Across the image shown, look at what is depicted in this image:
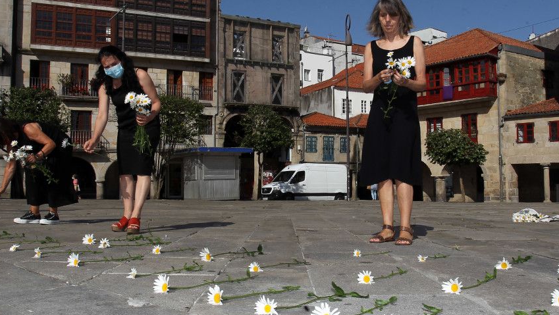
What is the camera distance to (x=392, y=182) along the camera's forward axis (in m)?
4.64

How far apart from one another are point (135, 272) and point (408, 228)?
2.56 metres

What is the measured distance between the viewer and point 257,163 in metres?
34.1

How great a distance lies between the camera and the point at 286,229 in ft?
20.2

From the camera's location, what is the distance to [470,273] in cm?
290

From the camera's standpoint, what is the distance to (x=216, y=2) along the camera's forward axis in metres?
34.0

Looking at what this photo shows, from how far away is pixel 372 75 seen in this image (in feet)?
15.8

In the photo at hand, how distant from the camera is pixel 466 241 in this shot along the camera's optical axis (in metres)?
4.70

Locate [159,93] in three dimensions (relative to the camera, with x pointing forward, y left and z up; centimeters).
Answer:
(3079, 704, 373)

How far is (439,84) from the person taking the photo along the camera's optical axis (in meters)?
35.5

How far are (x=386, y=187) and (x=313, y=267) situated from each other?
1.78m

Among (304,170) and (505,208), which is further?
(304,170)

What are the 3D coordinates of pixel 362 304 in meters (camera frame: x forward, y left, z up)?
(2.08, -0.33, -0.58)

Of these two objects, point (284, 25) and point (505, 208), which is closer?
point (505, 208)

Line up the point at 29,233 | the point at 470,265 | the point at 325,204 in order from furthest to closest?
the point at 325,204 > the point at 29,233 > the point at 470,265

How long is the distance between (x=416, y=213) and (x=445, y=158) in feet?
74.6

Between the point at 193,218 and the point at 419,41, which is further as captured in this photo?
the point at 193,218

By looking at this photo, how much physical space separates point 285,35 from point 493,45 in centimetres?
1353

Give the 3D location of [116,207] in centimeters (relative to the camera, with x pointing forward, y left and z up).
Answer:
(1253, 389, -120)

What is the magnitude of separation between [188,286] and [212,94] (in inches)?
1253

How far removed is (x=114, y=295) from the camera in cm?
228

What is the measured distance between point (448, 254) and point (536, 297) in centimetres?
148

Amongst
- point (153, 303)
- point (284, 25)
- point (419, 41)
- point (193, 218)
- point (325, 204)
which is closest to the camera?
point (153, 303)
